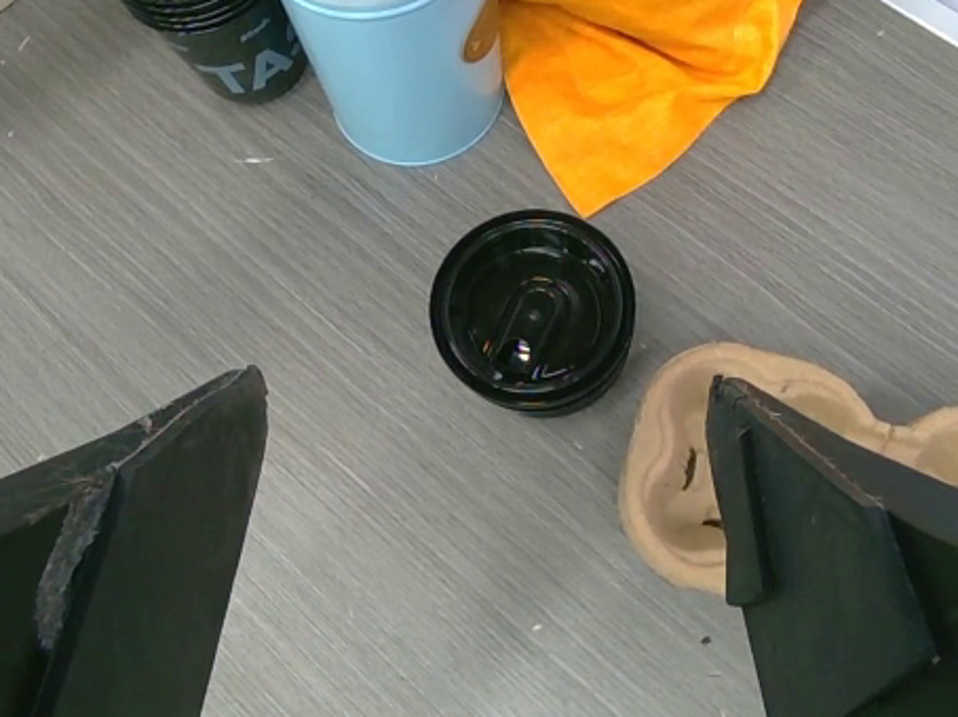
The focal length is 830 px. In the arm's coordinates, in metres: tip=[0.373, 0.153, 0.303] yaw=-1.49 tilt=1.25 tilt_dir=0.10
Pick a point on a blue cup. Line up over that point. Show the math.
Blue cup: pixel (401, 45)
Where the gripper would land: (520, 540)
Gap right in the picture ≈ -0.051 m
Gap up in the picture ≈ 0.211 m
Picture right, in the arm's axes = (cos(yaw), sin(yaw)) = (cos(-1.49), sin(-1.49)) = (0.081, -0.997)
Picture up, in the arm's axes = (-sin(yaw), cos(yaw)) = (0.997, 0.081)
Move = gap right · picture right + gap up · picture up = -0.051 · (0.081, -0.997) + 0.211 · (0.997, 0.081) = (0.206, 0.068) m
Goal = tip + move = (0.373, 0.153) + (0.206, 0.068) = (0.579, 0.221) m
Length of the move = √(0.206² + 0.068²) = 0.217 m
Lined up before the move (within 0.02 m)? 0.217 ≥ 0.02, so no
